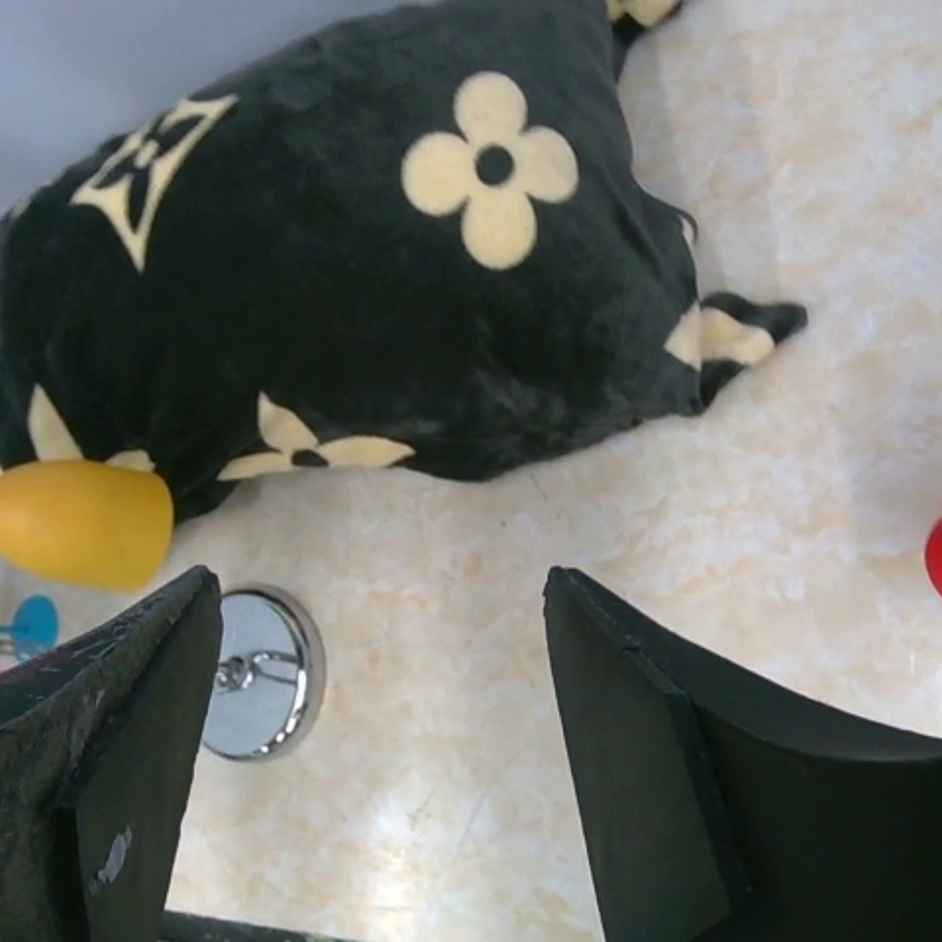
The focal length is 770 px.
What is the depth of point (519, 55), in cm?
46.2
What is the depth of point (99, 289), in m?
0.55
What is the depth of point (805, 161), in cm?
53.2
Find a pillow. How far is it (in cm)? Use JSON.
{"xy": [387, 250], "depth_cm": 45.5}
